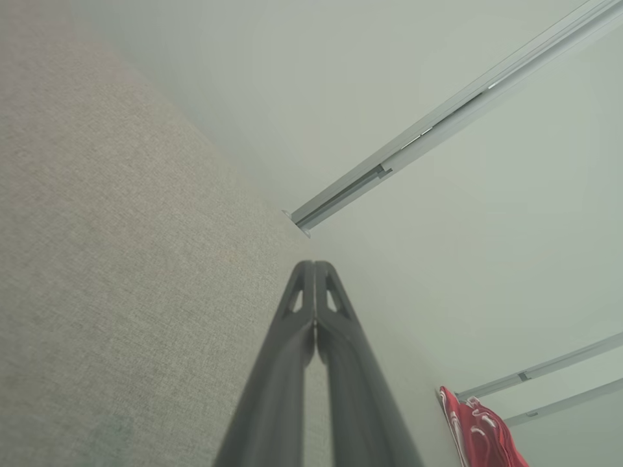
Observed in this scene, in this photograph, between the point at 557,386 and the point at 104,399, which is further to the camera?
the point at 557,386

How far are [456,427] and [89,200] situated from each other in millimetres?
585

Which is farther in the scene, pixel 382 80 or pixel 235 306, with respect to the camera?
pixel 382 80

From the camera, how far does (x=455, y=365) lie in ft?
3.660

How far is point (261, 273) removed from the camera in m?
0.304

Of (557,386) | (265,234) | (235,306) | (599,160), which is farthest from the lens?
(557,386)

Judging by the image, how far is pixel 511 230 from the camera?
816mm

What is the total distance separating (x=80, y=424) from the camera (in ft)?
0.445

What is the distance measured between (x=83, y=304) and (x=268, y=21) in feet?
1.984

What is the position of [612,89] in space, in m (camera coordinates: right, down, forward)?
(0.624, -0.301, 0.624)

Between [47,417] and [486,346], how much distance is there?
3.986 feet

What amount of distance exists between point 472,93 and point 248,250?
0.608 m

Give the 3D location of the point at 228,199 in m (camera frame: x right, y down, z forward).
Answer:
(-0.088, -0.036, 0.343)

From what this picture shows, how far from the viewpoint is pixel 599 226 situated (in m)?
0.795

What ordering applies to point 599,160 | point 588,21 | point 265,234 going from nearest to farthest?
point 265,234 < point 588,21 < point 599,160

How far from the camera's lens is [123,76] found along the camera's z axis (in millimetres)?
324

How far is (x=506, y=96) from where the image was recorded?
2.148 feet

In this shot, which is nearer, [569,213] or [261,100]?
[261,100]

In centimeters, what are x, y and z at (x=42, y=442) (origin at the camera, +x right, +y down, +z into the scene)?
(-11.0, 8.5, 12.3)

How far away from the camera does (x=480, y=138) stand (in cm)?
70.2

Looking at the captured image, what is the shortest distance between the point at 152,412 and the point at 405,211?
0.737m

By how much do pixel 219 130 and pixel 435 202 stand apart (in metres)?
0.537

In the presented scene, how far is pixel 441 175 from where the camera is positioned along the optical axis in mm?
749
